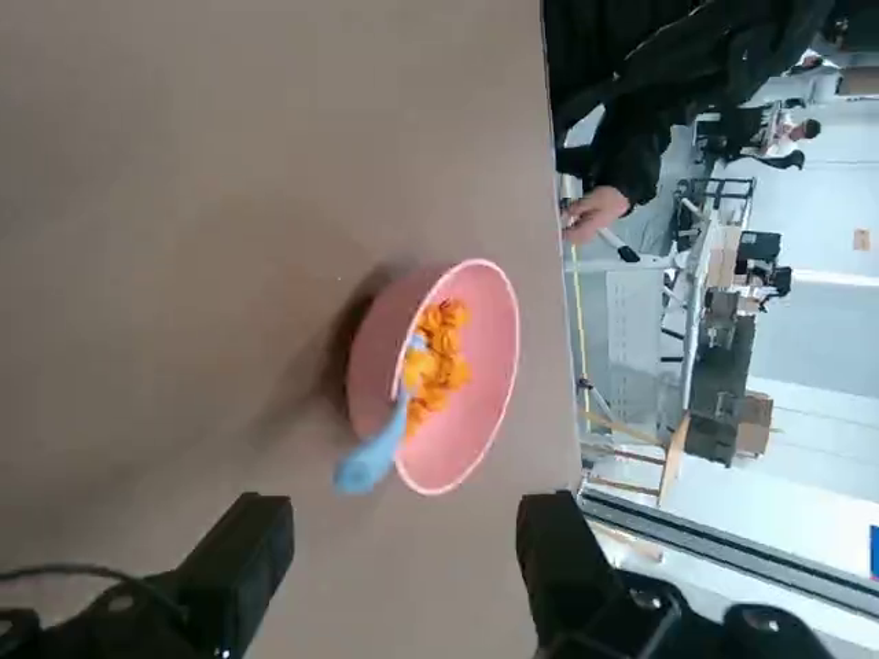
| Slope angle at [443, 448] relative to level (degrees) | 69 |
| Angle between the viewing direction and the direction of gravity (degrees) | 59 |
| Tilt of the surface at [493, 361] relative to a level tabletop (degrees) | 75 |
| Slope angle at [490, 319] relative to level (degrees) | 74 |
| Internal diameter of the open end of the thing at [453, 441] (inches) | 5.0 |
